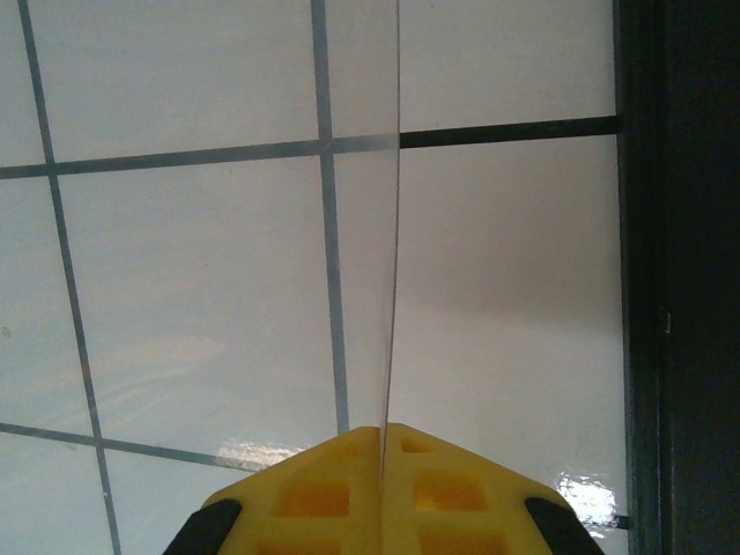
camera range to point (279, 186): 5 in.
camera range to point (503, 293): 5 in.
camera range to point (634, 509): 5 in.
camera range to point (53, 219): 6 in.
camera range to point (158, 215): 6 in.
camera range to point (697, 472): 4 in.
